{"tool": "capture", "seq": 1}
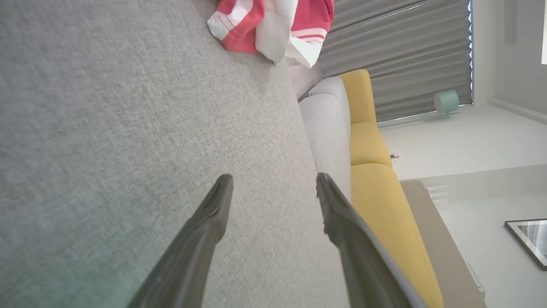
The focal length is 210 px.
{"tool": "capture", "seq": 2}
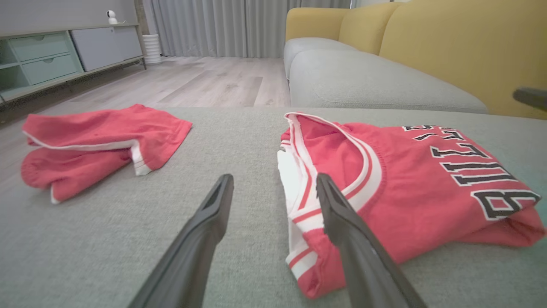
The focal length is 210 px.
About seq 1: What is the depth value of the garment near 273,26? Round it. 0.19 meters
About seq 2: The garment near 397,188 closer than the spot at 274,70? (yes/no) Yes
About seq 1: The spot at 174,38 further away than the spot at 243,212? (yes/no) No
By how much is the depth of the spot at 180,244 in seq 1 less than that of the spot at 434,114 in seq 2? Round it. 0.32 meters
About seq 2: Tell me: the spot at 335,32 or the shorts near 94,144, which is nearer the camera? The shorts near 94,144
